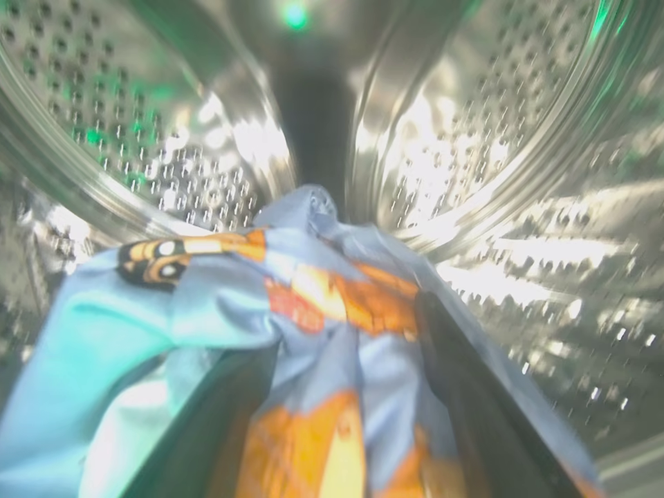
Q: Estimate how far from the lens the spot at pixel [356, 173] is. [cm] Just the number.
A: 32.1
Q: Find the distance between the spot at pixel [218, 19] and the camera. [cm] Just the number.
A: 24.4
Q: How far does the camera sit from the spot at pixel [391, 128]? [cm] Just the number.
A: 30.1
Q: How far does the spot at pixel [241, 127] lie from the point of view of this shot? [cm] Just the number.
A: 29.8
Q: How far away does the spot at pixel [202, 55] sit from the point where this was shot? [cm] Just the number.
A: 26.3
